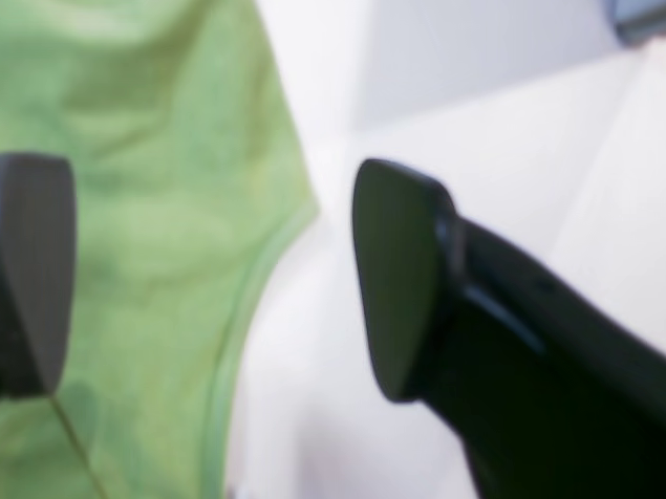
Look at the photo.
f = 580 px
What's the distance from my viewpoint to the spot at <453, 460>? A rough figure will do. About 10 in.
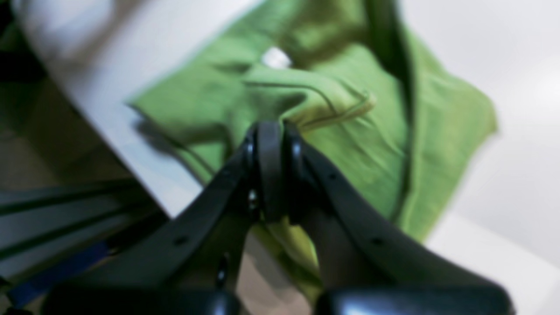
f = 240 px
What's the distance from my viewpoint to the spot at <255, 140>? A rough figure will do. About 4 in.
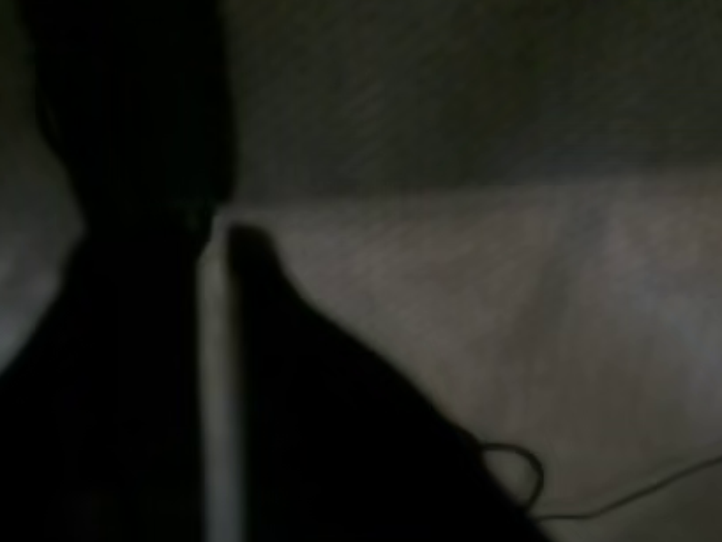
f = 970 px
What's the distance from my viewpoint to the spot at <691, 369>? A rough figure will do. About 34 in.
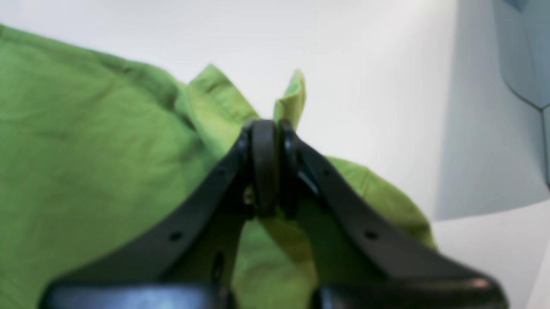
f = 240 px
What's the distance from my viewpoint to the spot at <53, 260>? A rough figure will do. About 6 in.
